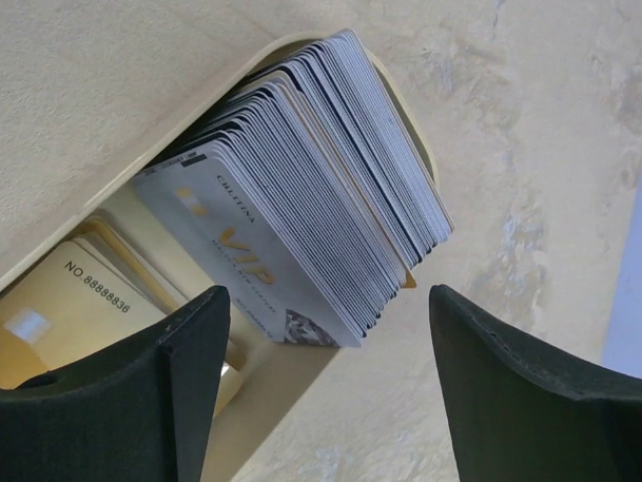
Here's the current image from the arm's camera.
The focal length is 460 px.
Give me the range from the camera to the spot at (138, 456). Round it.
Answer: 8 centimeters.
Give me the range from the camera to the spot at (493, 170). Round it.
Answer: 27 centimeters.
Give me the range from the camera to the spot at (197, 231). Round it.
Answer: 16 centimeters.
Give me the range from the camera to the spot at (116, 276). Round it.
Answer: 15 centimeters.
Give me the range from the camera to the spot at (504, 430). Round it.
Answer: 8 centimeters.
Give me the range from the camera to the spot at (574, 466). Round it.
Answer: 6 centimeters.
